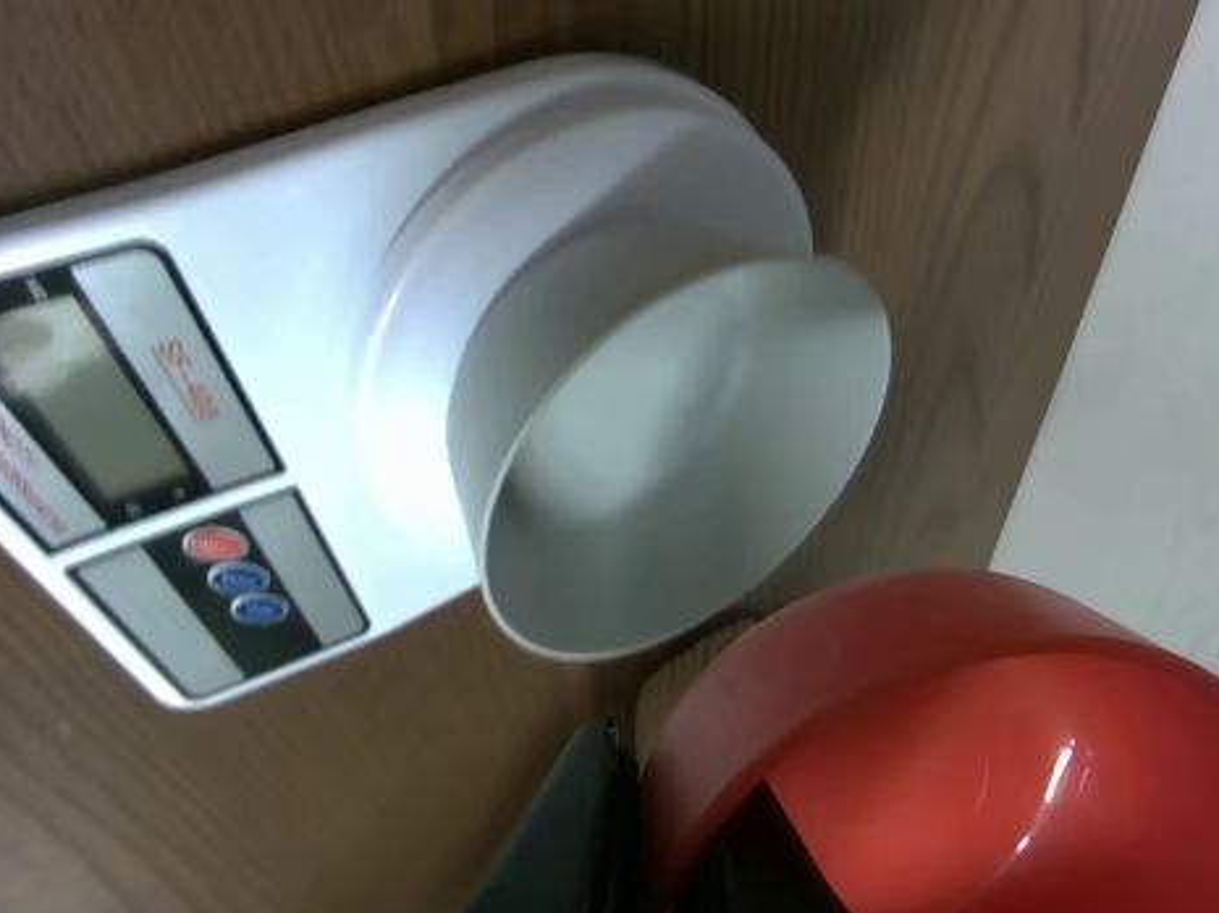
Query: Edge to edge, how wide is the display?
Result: 20 mm
